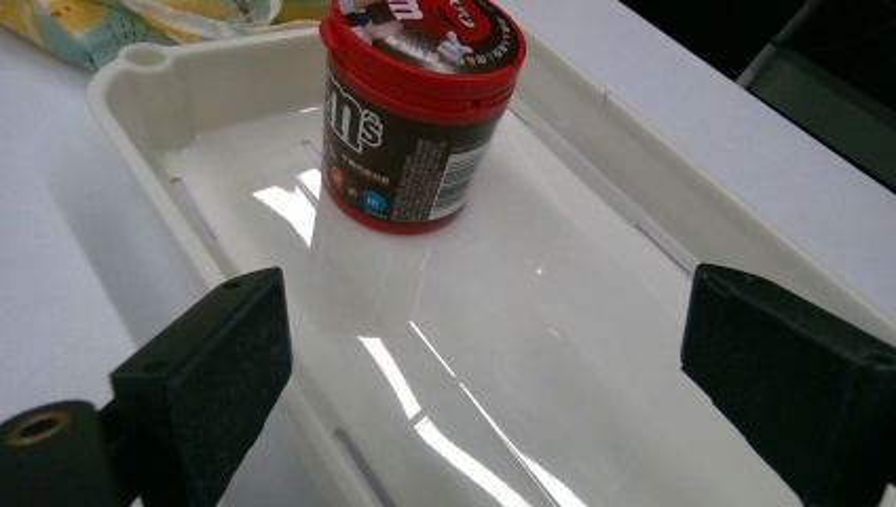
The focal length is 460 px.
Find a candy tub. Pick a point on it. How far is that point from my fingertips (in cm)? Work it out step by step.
Where the fingertips would meet: at (483, 280), depth ≈ 11.2 cm
Candy tub: at (417, 113), depth ≈ 13.8 cm
Forward = object depth − fingertip depth = 13.8 − 11.2 = 2.6 cm
Right of the fingertips ≈ -1.8 cm
Down from the fingertips ≈ -4.9 cm
Straight-line distance = √(forward² + right² + down²) = √(2.6² + (-1.8)² + (-4.9)²) = 5.8 cm
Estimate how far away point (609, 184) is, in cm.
24.6
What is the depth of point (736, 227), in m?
0.206
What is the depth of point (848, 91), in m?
1.286
